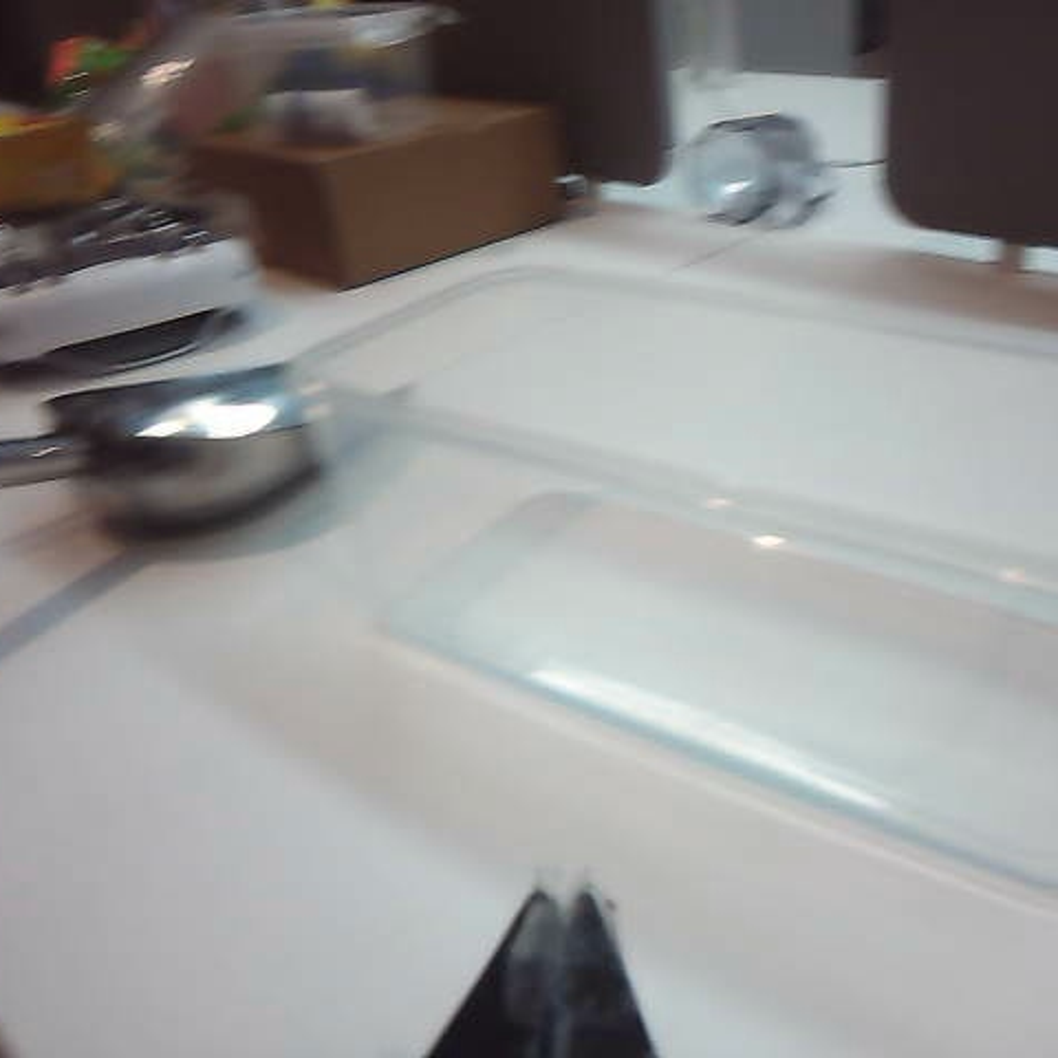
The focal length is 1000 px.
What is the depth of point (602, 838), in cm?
28.9
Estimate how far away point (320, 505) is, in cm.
46.1
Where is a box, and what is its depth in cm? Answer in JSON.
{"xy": [355, 214], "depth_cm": 71.4}
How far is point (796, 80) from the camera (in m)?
1.335
